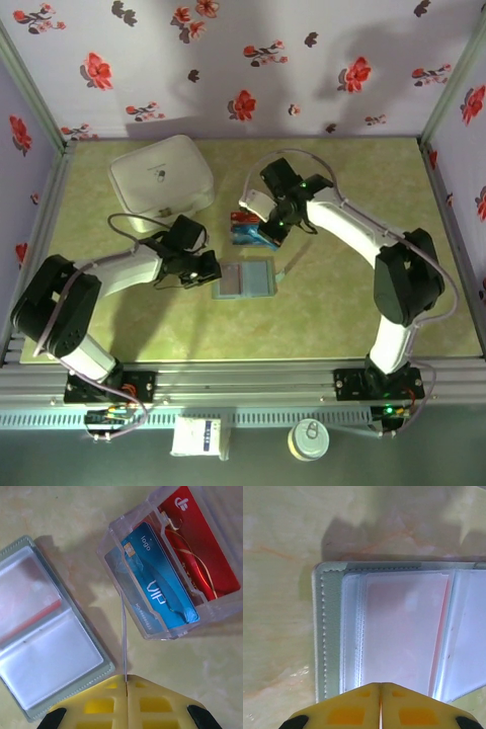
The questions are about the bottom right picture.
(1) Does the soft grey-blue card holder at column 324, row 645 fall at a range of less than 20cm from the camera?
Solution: yes
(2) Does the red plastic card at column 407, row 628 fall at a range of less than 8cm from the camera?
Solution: no
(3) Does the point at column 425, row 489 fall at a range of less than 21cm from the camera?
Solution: yes
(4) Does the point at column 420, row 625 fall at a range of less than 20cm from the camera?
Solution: yes
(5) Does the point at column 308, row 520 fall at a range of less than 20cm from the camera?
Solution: yes
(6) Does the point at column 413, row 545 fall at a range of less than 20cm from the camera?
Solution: yes
